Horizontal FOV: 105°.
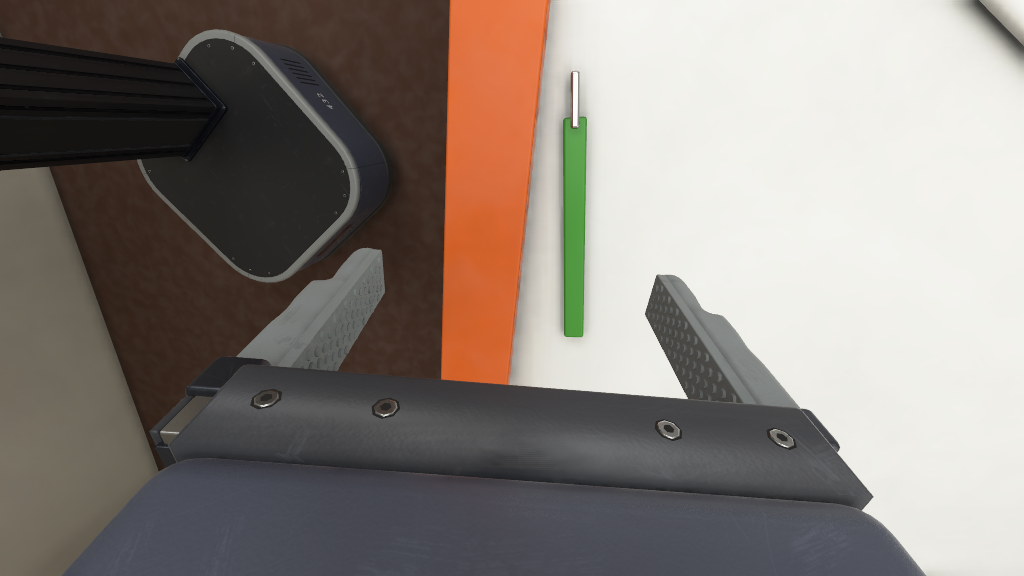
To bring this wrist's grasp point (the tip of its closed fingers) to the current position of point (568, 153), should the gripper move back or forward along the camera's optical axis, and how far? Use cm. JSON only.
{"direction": "forward", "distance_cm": 11.1}

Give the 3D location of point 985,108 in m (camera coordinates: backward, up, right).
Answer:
(-0.237, 0.108, 0.285)

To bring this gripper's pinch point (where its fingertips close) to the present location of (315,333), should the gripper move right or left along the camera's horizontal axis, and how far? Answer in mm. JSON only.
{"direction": "left", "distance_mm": 56}

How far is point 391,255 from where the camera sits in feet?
4.02

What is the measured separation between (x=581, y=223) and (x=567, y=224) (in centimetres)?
1.0

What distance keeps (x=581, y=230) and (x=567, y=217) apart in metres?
0.01

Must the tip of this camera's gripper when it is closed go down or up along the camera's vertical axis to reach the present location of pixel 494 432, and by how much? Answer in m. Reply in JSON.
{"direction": "down", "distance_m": 0.027}

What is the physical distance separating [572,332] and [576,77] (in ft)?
0.62

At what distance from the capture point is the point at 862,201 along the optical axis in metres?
0.27

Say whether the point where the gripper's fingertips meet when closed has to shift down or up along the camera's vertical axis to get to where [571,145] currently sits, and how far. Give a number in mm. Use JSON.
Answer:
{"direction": "up", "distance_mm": 97}

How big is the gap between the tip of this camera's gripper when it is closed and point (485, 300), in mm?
152

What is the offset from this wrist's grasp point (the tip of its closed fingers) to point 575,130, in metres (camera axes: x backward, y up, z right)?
(-0.105, 0.105, 0.041)

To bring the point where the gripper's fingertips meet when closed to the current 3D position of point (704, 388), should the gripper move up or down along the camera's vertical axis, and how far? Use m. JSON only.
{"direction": "down", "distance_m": 0.032}

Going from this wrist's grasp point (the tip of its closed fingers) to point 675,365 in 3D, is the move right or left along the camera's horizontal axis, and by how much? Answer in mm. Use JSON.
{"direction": "right", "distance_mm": 53}

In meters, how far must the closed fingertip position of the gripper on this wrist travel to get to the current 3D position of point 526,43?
0.17

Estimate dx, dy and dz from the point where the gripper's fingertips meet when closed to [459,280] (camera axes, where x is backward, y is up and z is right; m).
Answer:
(-0.146, 0.004, -0.044)

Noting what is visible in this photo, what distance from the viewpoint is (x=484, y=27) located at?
0.24 meters

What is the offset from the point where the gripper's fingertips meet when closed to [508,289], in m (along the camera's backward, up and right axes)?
(-0.143, -0.003, -0.005)

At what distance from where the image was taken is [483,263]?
0.989 ft

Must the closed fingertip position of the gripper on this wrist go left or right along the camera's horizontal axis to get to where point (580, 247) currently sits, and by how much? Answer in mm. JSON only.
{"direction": "right", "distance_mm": 50}
